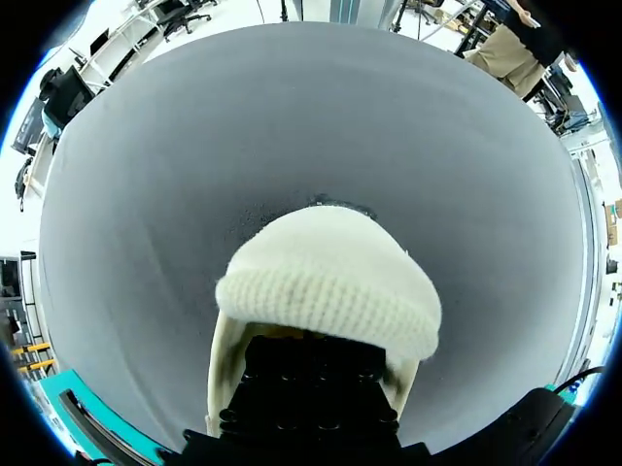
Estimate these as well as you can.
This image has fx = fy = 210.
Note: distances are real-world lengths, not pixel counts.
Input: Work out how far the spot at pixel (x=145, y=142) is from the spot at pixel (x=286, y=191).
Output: approx 18.2 centimeters
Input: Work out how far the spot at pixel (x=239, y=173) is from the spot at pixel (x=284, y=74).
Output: approx 12.1 centimeters
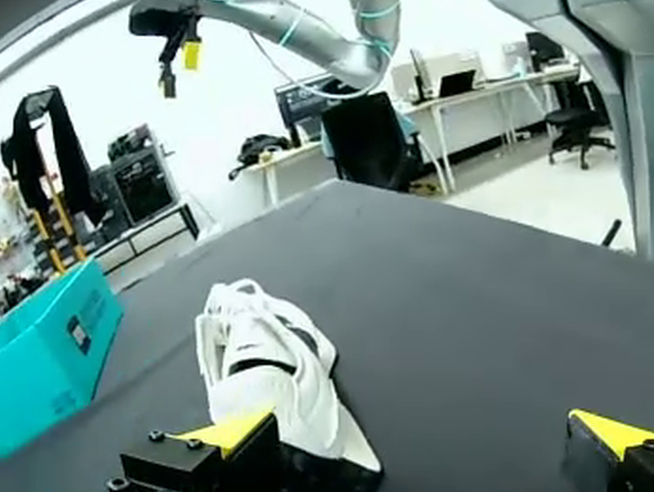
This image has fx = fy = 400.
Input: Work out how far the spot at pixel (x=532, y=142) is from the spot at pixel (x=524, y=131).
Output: approx 20.6 centimeters
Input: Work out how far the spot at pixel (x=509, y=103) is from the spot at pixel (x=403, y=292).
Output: approx 411.5 centimeters
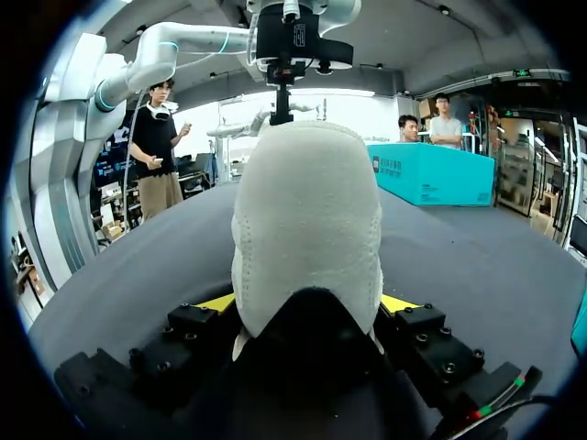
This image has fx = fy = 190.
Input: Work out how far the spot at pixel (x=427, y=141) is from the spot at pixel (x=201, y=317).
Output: approx 500.1 centimeters
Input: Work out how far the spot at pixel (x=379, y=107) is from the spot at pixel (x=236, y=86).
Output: approx 370.7 centimeters
